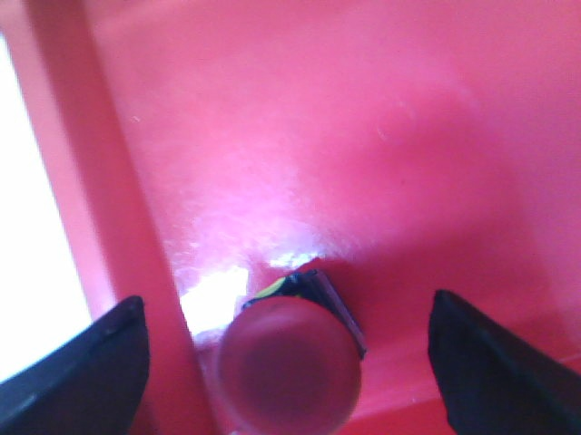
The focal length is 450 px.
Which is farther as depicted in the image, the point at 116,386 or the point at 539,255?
the point at 539,255

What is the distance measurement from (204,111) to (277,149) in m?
0.037

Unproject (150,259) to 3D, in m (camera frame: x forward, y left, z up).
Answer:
(0.191, 0.058, -0.022)

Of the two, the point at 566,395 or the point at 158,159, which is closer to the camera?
the point at 566,395

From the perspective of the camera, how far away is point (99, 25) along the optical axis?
205 millimetres

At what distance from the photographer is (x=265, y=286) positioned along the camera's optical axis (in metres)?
0.192

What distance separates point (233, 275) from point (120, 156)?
7.2 centimetres

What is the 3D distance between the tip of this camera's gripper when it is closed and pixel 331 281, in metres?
0.074

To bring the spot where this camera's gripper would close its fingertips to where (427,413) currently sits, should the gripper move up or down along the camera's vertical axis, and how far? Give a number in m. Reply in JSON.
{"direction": "down", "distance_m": 0.047}

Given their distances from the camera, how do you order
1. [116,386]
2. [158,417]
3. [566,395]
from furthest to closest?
1. [158,417]
2. [116,386]
3. [566,395]

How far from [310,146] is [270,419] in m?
0.114

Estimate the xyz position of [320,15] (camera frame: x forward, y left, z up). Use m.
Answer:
(0.194, -0.014, 0.082)

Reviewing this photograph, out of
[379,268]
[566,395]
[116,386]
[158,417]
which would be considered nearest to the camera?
[566,395]

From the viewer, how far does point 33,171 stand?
211 mm

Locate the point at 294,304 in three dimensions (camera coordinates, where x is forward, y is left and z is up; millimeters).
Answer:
(116, -2, -25)

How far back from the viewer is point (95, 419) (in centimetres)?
8.5

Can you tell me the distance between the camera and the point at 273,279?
0.192m

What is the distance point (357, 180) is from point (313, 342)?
0.308 ft

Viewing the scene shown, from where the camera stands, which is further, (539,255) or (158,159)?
(158,159)

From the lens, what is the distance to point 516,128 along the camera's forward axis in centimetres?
18.2

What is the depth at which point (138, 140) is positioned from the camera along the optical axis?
20.3 centimetres

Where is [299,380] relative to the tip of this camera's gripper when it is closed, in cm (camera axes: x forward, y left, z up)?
(-0.5, 0.0, -1.1)

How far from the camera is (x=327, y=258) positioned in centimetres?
19.0

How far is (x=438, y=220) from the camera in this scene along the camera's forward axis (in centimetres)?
18.5

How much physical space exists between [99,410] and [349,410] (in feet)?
0.191

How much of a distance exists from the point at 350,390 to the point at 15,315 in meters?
0.173

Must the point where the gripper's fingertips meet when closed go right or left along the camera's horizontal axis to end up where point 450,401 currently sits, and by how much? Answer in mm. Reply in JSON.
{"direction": "right", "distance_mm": 35}
